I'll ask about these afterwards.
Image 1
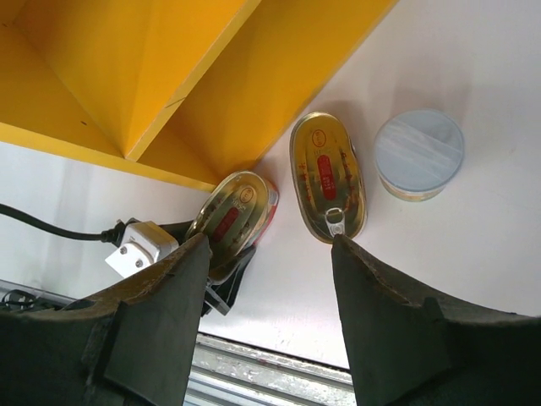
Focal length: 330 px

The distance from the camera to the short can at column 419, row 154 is two hundred eighty-two millimetres.
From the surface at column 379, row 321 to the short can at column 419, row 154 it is two hundred thirty-two millimetres.
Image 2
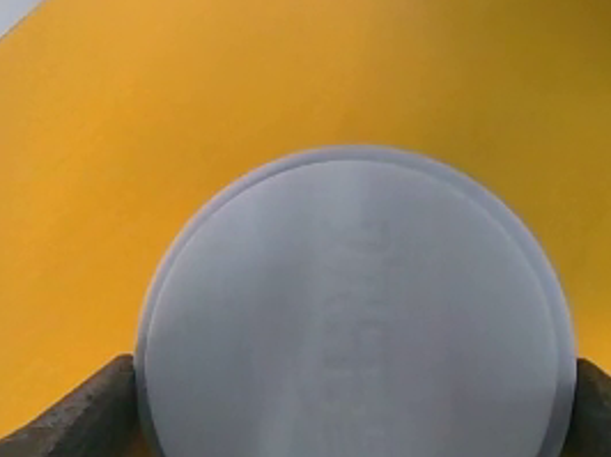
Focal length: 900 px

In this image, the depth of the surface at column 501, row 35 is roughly two hundred twenty-three millimetres.
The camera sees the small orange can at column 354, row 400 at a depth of one hundred twenty-three millimetres.
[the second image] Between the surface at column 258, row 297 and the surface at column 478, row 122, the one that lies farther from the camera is the surface at column 478, row 122.
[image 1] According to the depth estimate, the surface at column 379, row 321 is eighty-five millimetres from the camera.
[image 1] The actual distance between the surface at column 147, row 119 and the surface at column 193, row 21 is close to eighty-four millimetres.
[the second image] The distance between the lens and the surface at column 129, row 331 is two hundred thirty millimetres.
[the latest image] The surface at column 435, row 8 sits two hundred thirty-one millimetres from the camera.
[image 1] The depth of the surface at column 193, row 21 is two hundred fifty-four millimetres.
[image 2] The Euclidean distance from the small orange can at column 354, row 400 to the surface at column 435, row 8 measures one hundred thirty-seven millimetres.
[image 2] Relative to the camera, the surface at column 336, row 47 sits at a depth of two hundred thirty-six millimetres.
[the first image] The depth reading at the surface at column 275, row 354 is three hundred ninety-seven millimetres.
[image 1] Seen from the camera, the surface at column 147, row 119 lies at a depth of two hundred sixty millimetres.
